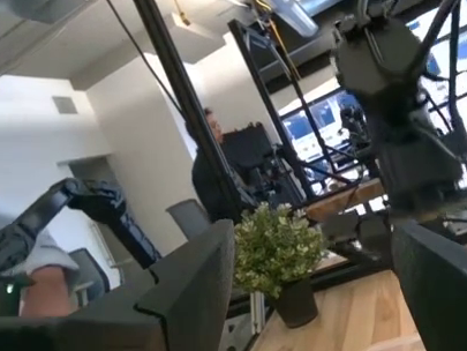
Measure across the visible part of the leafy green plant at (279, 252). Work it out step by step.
Physical size ≈ 15.0 cm
Endpoints: (279, 208), (279, 296)
Size in the image = 296 - 208 = 88 px
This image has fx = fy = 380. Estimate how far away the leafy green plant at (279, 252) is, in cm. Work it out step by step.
Distance from the camera = focal length · physical size / size in the image = 380 · 15.0 / 88 = 64.8 cm
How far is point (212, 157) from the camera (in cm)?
79.1
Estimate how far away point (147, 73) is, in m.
4.052
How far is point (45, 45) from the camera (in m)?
3.433
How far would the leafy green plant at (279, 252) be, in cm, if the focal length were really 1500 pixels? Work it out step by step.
Distance from the camera = focal length · physical size / size in the image = 1500 · 15.0 / 88 = 255.7 cm
